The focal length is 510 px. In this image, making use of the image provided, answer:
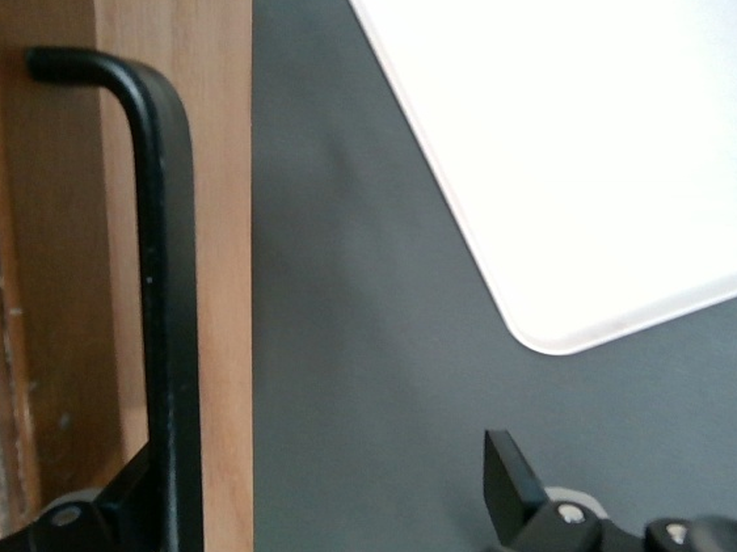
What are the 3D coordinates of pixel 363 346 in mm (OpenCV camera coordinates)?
(-4, 57, 408)

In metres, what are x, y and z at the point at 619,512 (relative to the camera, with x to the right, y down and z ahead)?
(0.190, 0.179, 0.386)

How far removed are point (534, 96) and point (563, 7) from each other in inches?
2.21

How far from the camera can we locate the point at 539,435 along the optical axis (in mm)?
388

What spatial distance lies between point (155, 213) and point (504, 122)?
0.287m

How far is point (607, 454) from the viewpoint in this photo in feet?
1.239

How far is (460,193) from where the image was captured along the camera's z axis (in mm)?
359

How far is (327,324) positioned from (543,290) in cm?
16.8

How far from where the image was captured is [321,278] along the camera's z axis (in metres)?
0.403

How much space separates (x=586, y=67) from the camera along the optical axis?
0.323 meters

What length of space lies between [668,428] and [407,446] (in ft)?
0.633

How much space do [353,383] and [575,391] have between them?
6.69 inches

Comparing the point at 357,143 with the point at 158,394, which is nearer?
the point at 158,394

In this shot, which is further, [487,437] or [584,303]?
[584,303]

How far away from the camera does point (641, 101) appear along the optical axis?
320mm

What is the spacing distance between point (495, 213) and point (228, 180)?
0.212 meters

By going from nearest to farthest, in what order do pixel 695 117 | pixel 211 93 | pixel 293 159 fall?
pixel 211 93
pixel 695 117
pixel 293 159

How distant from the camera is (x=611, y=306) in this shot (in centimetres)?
35.3

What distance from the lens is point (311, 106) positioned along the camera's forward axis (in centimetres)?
37.3

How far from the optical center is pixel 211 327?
0.200m

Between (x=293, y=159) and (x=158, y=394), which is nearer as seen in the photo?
(x=158, y=394)

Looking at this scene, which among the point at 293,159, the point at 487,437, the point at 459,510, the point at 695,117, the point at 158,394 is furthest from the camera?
the point at 459,510

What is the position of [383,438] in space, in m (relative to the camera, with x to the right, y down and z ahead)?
(0.012, 0.135, 0.422)
